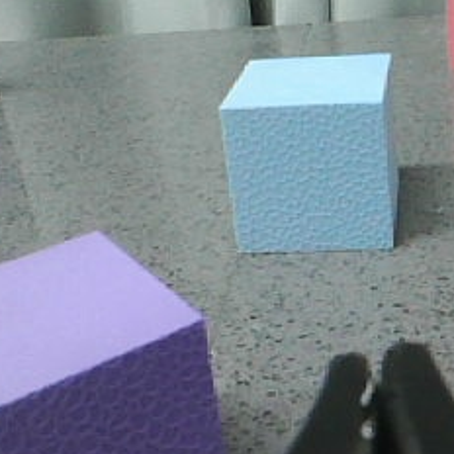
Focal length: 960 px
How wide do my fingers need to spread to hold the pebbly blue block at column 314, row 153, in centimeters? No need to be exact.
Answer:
6 cm
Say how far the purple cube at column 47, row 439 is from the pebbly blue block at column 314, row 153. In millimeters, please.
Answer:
172 mm
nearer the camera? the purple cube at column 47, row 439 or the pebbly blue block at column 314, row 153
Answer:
the purple cube
